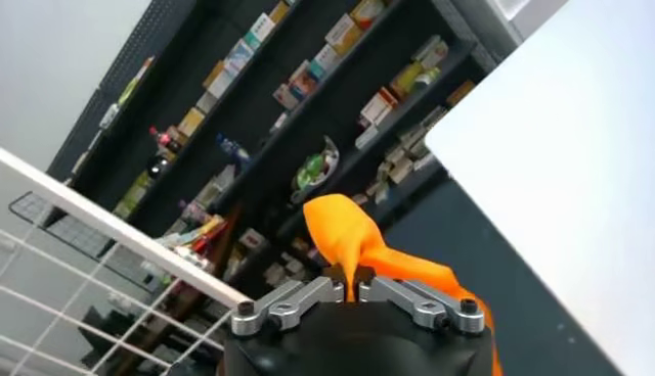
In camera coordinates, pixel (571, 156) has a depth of 35.1 cm.
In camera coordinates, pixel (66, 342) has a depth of 212.4 cm.
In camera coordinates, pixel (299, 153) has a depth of 194.6 cm.
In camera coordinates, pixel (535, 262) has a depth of 31.3 cm.
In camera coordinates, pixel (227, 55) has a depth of 155.8 cm.
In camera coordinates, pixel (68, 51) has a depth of 162.3 cm.
